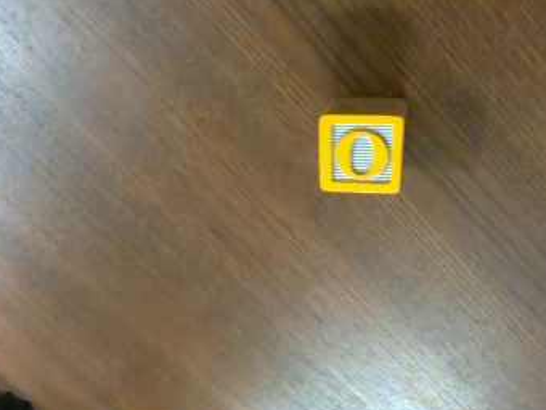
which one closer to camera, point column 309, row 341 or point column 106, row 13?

Point column 106, row 13 is closer.

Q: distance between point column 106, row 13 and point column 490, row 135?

It comes to 169 mm.

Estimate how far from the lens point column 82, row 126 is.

It's roughly 256 mm from the lens.

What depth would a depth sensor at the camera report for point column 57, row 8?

Roughly 235 mm.

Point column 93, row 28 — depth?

The depth is 234 mm.

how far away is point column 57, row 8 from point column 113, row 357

Somewhere around 197 mm.

